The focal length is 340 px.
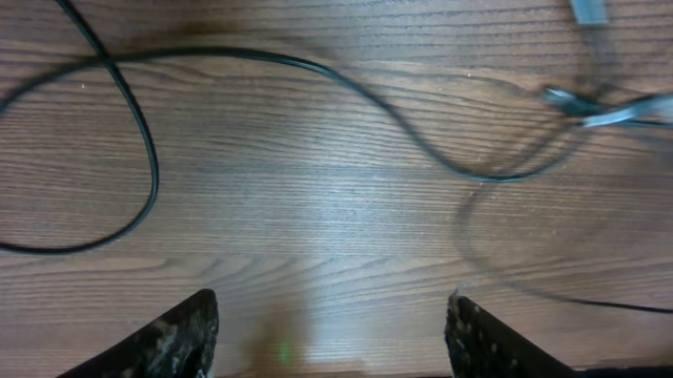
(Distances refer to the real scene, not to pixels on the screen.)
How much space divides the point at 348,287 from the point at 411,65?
0.20m

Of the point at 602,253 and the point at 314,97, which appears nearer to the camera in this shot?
the point at 314,97

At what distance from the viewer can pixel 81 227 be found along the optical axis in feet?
0.82

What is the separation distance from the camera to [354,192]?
0.841 ft

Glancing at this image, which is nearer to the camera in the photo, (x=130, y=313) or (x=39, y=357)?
(x=130, y=313)

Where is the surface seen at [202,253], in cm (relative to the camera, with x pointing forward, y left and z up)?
(27.6, 11.0, -5.2)

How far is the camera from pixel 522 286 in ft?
1.11

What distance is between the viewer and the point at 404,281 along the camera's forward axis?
317 mm

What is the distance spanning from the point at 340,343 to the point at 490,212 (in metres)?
0.21

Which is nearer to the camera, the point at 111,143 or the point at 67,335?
the point at 111,143

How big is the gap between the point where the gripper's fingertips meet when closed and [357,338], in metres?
0.29

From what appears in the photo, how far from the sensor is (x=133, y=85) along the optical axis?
0.20 meters

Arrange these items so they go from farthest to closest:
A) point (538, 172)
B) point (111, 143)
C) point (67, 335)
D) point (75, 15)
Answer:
point (67, 335) → point (538, 172) → point (111, 143) → point (75, 15)

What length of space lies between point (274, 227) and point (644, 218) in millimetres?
323

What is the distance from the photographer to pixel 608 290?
0.35 meters

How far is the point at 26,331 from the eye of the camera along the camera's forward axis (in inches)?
12.17

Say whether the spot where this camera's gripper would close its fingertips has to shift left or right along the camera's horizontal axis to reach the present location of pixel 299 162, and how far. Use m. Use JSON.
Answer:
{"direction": "left", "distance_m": 0.026}

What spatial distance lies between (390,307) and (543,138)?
0.666 feet

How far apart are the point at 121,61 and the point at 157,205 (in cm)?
10.1

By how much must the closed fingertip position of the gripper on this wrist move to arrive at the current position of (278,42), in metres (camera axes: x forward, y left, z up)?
(0.098, 0.033, 0.118)

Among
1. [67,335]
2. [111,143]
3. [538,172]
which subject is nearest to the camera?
[111,143]

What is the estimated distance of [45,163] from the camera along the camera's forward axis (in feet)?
0.73

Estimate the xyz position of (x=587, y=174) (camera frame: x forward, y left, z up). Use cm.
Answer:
(26.7, -19.7, 1.2)

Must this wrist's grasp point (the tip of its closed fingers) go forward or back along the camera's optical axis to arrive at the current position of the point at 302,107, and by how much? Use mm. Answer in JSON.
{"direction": "forward", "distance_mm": 121}

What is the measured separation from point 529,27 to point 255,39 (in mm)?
161

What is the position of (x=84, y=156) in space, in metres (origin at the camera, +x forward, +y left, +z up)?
(0.221, 0.165, 0.021)

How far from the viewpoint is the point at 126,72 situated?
0.20 meters
